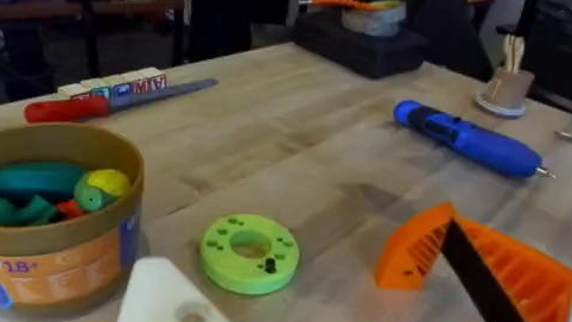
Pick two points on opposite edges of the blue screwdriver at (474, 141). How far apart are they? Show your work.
Actual span ≈ 4.2 cm
Edges: (468, 157), (481, 128)
Span in the image = √((481 − 468)² + (157 − 128)²) = 32 px
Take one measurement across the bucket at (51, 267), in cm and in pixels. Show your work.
Actual span ≈ 15.2 cm
Edges: (36, 125), (36, 314)
Span in the image = 314 − 125 = 189 px
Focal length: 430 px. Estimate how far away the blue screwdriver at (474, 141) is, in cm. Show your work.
Depth = focal length × actual span / span in the image = 430 × 4.2 / 32 = 56.4 cm
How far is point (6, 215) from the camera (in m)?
0.290
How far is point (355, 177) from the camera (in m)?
0.531
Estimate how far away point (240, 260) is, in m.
0.369
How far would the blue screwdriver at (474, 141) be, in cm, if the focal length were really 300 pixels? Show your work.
Depth = focal length × actual span / span in the image = 300 × 4.2 / 32 = 39.4 cm
